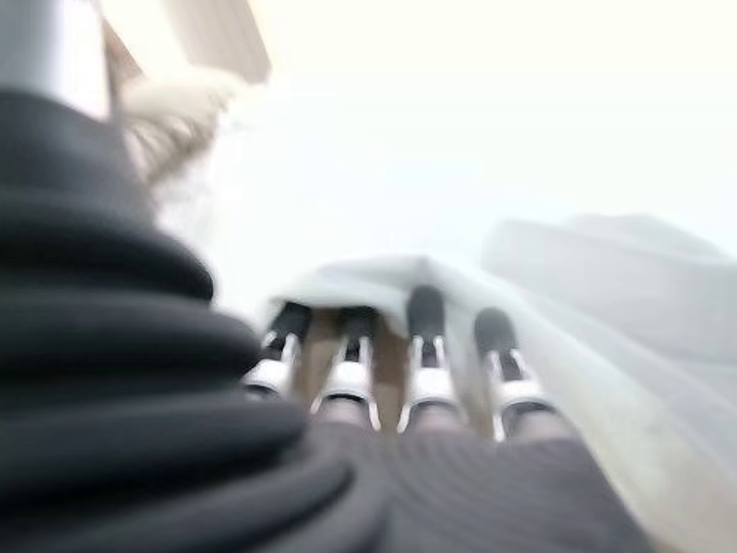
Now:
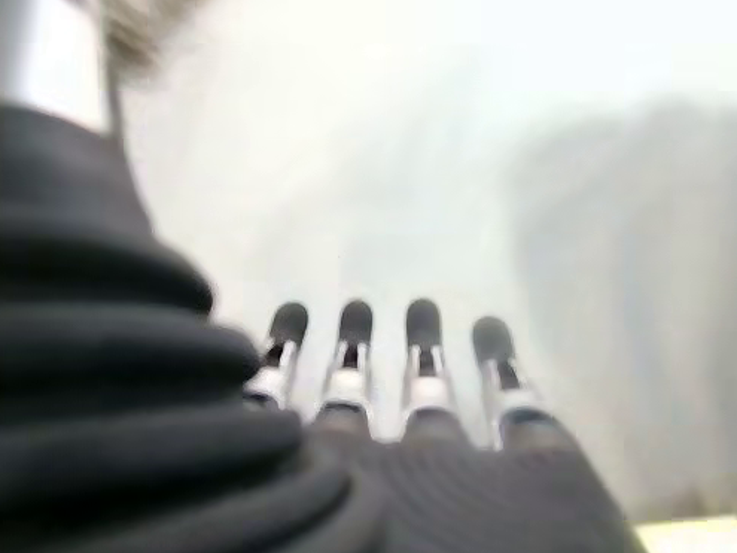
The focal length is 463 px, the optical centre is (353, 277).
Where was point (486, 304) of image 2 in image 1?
hidden
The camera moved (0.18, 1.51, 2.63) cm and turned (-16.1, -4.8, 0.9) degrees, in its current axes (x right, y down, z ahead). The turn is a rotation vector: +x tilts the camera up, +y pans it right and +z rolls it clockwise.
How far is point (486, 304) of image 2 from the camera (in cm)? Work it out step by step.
Same point in image 1: hidden, so can't triangulate
Estimated depth ~ 31.4 cm
